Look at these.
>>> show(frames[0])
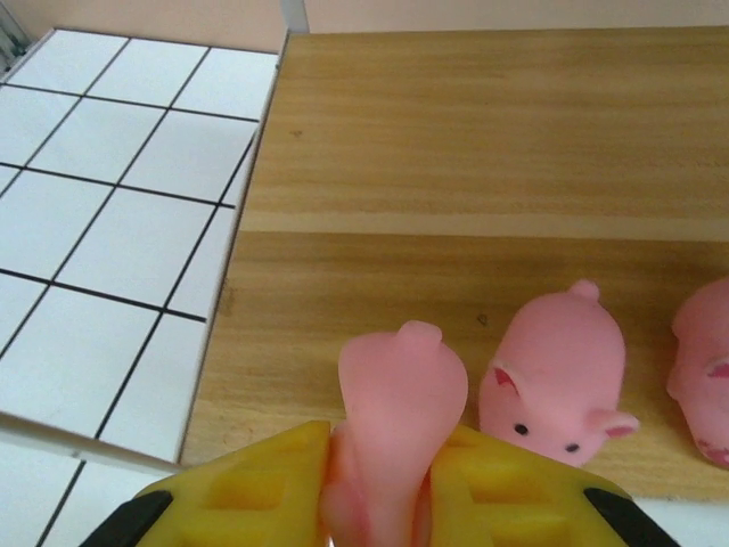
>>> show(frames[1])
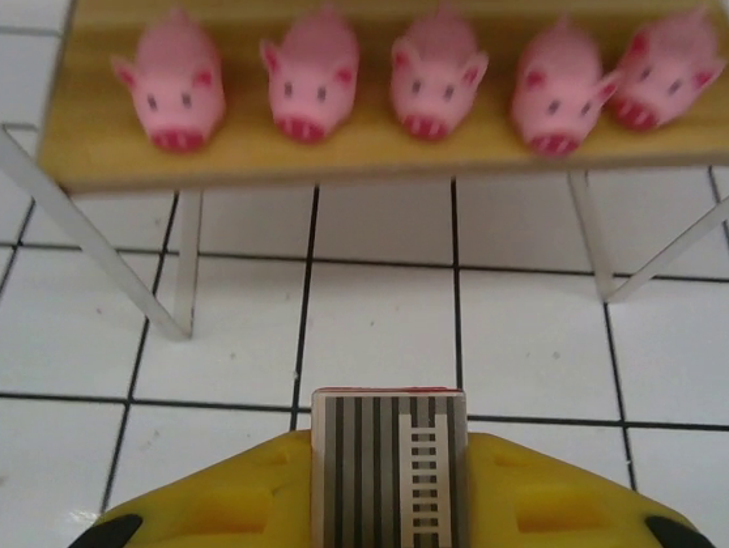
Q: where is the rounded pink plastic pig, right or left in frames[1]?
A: Left
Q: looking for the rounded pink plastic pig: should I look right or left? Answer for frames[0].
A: Right
